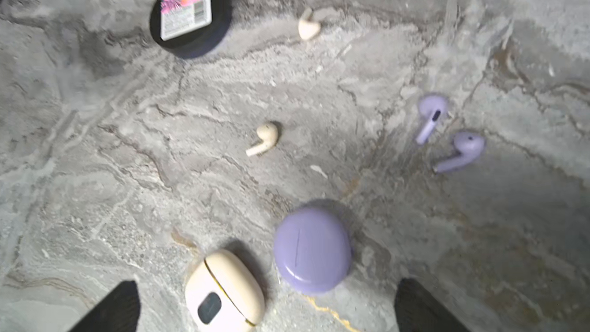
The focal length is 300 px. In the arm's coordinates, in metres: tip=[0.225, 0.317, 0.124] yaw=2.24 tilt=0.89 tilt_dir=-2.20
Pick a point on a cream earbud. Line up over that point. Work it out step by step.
Cream earbud: pixel (266, 131)
Spot straight below the gripper: (321, 279)
Gap right in the picture: about -0.037 m
Gap up in the picture: about 0.097 m
Picture right, in the arm's axes = (cos(yaw), sin(yaw)) = (cos(2.24), sin(2.24)) = (-0.620, 0.784)
Picture up, in the arm's axes = (-sin(yaw), cos(yaw)) = (-0.784, -0.620)
Move = gap right * picture right + gap up * picture up = -0.037 * (-0.620, 0.784) + 0.097 * (-0.784, -0.620) = (-0.053, -0.089) m
New position = tip + move = (0.225, 0.317) + (-0.053, -0.089) = (0.172, 0.228) m
Length of the move = sqrt((-0.053)^2 + (-0.089)^2) = 0.104 m
Lined up before moving (within 0.02 m)? 0.104 >= 0.02, so no
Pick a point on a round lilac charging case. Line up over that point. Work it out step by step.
Round lilac charging case: pixel (310, 238)
Spot straight below the gripper: (321, 279)
Gap right in the picture: about -0.005 m
Gap up in the picture: about 0.022 m
Picture right, in the arm's axes = (cos(yaw), sin(yaw)) = (cos(2.24), sin(2.24)) = (-0.620, 0.784)
Picture up, in the arm's axes = (-sin(yaw), cos(yaw)) = (-0.784, -0.620)
Move = gap right * picture right + gap up * picture up = -0.005 * (-0.620, 0.784) + 0.022 * (-0.784, -0.620) = (-0.014, -0.018) m
New position = tip + move = (0.225, 0.317) + (-0.014, -0.018) = (0.211, 0.299) m
Length of the move = sqrt((-0.014)^2 + (-0.018)^2) = 0.023 m
Lined up before moving (within 0.02 m)? 0.023 >= 0.02, so no
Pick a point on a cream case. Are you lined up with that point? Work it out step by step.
Cream case: pixel (225, 302)
Spot straight below the gripper: (321, 279)
Gap right in the picture: about -0.061 m
Gap up in the picture: about -0.014 m
Picture right, in the arm's axes = (cos(yaw), sin(yaw)) = (cos(2.24), sin(2.24)) = (-0.620, 0.784)
Picture up, in the arm's axes = (-sin(yaw), cos(yaw)) = (-0.784, -0.620)
Move = gap right * picture right + gap up * picture up = -0.061 * (-0.620, 0.784) + (-0.014) * (-0.784, -0.620) = (0.049, -0.039) m
New position = tip + move = (0.225, 0.317) + (0.049, -0.039) = (0.274, 0.278) m
Length of the move = sqrt(0.049^2 + (-0.039)^2) = 0.063 m
Lined up (within 0.02 m)? 0.063 >= 0.02, so no
